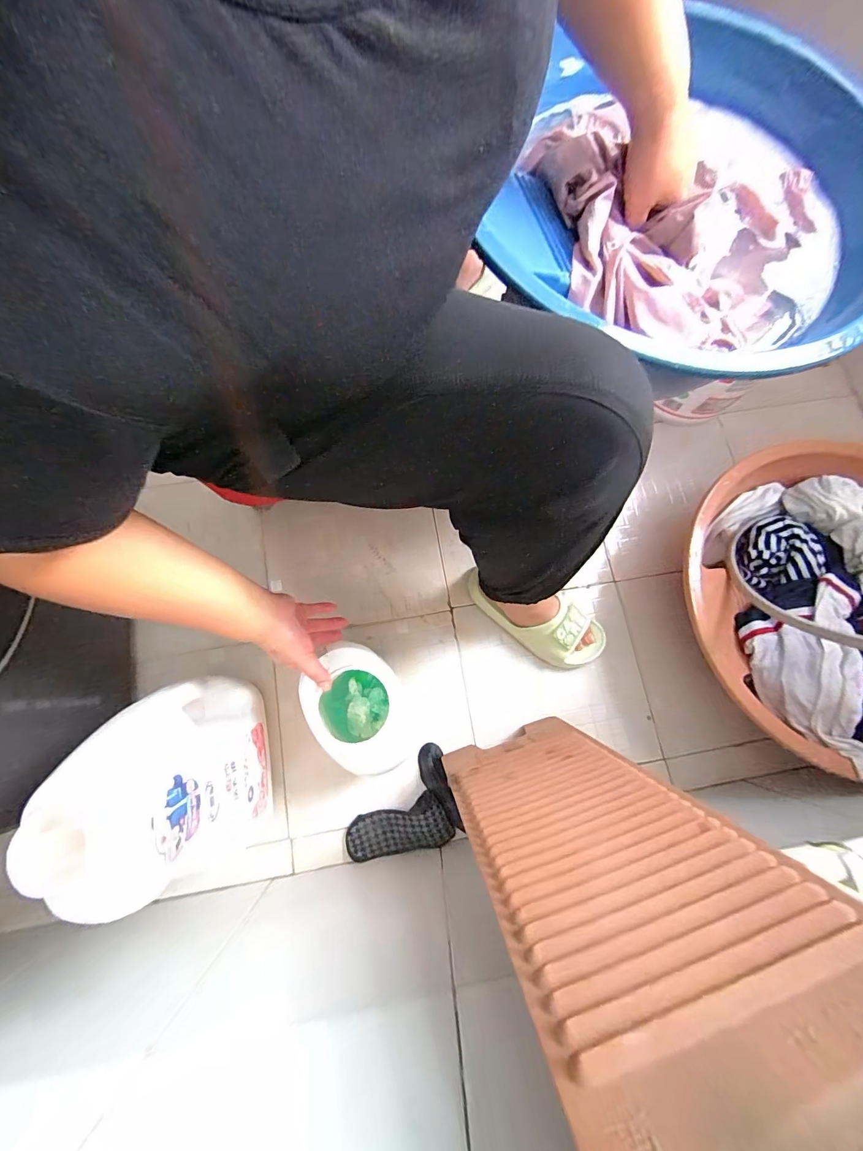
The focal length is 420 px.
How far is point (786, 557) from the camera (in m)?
0.611
